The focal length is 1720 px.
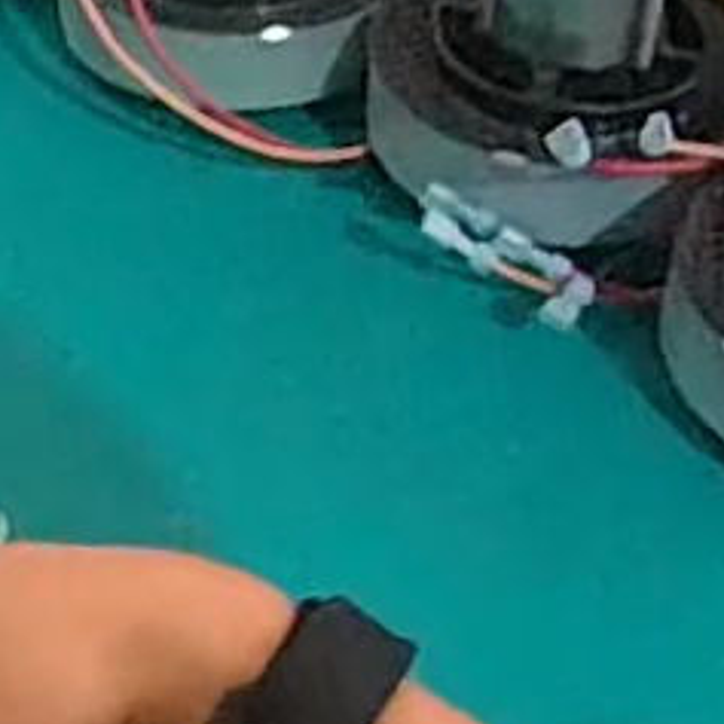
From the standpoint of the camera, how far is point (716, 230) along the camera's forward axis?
1.651 ft

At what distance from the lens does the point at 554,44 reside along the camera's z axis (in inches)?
21.84

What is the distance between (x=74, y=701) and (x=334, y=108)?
0.329 meters

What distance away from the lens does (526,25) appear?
0.552 meters

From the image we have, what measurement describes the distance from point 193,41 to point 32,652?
0.343 m

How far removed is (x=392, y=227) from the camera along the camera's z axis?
566 millimetres

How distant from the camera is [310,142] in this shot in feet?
1.976

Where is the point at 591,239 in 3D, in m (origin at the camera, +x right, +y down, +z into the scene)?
(0.071, -0.038, 0.546)

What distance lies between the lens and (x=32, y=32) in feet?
2.111

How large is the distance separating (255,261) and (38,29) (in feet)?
0.463

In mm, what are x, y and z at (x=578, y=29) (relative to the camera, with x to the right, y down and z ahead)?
(68, -105, 552)

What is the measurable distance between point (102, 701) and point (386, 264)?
0.276 m

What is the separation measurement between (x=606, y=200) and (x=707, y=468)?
9.4 centimetres

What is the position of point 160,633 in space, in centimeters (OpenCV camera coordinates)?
(-3.6, 4.9, 30.8)

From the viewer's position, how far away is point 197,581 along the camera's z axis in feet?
1.042

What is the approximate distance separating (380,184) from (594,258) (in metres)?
0.078

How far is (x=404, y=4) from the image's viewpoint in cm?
58.9

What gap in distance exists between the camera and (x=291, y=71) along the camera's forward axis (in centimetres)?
59.8
